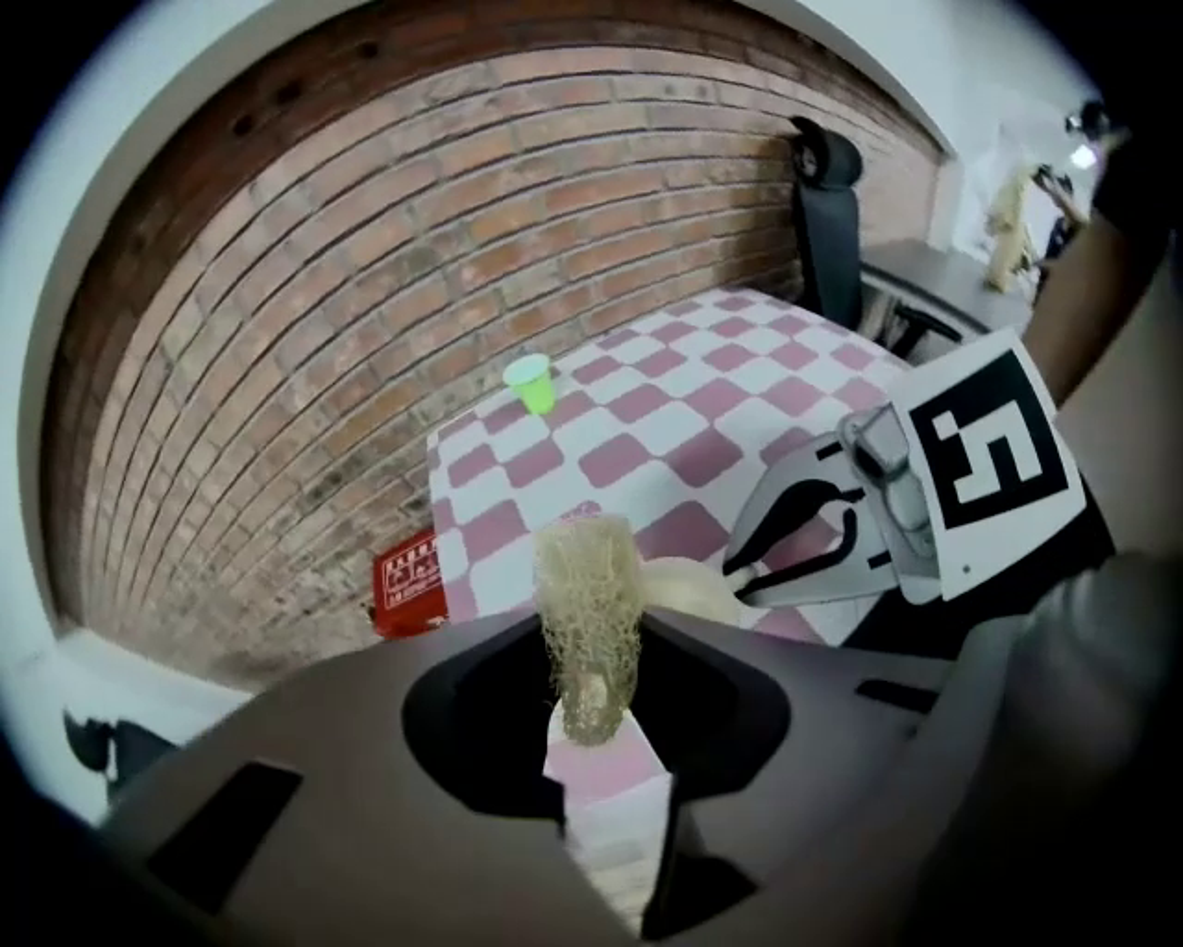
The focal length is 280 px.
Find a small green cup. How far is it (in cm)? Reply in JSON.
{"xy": [527, 376], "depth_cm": 40.1}
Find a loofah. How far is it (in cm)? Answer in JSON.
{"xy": [588, 600], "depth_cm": 8.2}
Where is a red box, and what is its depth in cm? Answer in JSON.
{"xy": [409, 590], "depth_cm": 57.4}
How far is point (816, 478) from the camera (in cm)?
13.8
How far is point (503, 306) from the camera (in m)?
0.434
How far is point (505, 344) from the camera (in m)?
0.481
